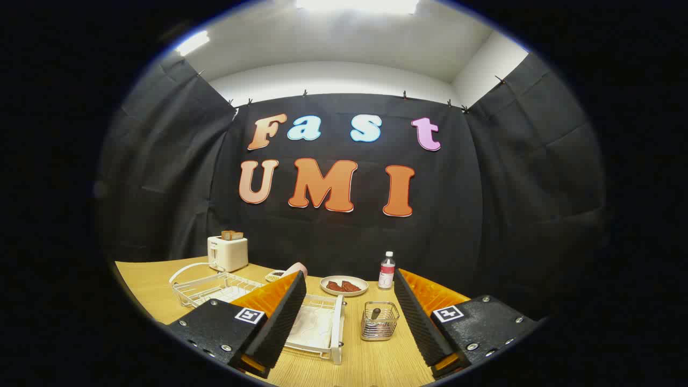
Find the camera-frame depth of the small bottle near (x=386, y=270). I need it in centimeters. 61.7
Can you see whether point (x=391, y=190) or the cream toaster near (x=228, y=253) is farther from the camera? point (x=391, y=190)
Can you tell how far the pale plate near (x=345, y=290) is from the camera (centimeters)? 57.1
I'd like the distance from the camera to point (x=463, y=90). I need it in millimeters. 1051
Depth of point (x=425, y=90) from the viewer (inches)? 44.5
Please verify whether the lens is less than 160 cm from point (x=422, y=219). yep
